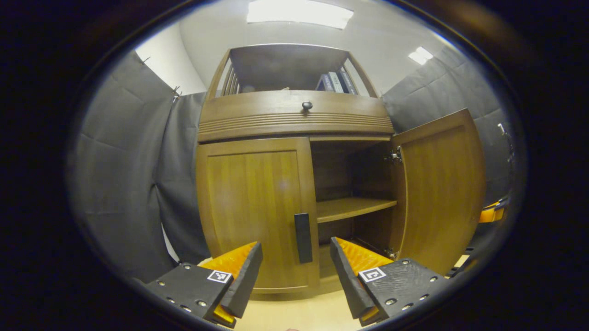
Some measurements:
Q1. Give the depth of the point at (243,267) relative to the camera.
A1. It's roughly 3.0 inches from the lens.

